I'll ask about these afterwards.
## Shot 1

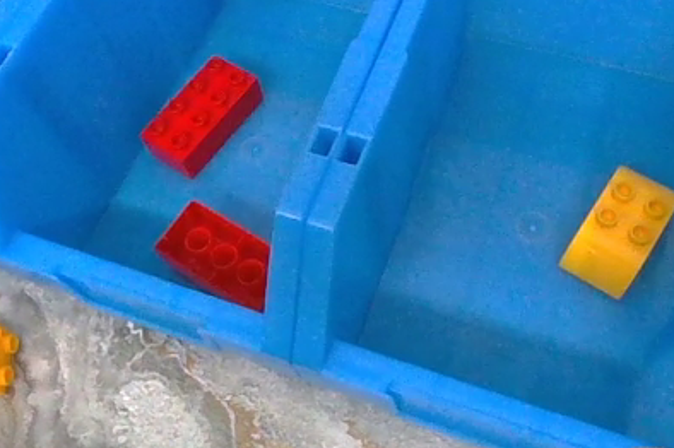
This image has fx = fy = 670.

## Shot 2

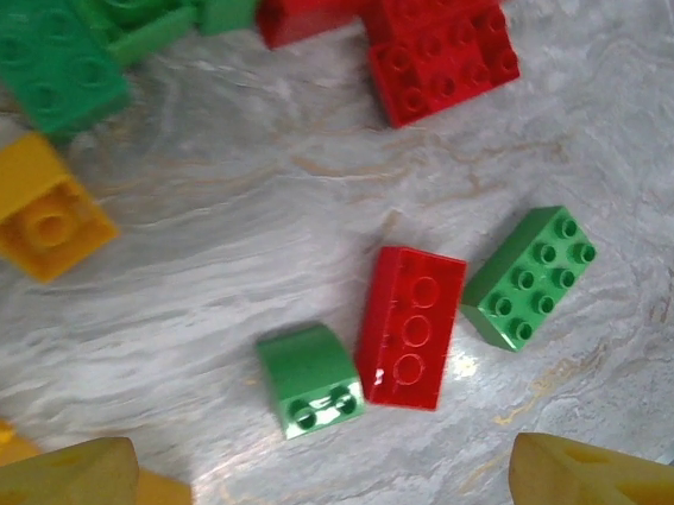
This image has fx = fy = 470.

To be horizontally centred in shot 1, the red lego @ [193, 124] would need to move right.
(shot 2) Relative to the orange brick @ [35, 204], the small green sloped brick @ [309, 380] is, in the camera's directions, 3 inches to the right, 2 inches down and 1 inch forward.
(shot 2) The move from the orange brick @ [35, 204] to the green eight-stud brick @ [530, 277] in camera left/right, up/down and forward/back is 7 inches to the right, 1 inch down and 2 inches forward.
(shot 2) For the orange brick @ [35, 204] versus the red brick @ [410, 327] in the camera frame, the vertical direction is up.
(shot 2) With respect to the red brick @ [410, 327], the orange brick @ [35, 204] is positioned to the left in the frame.
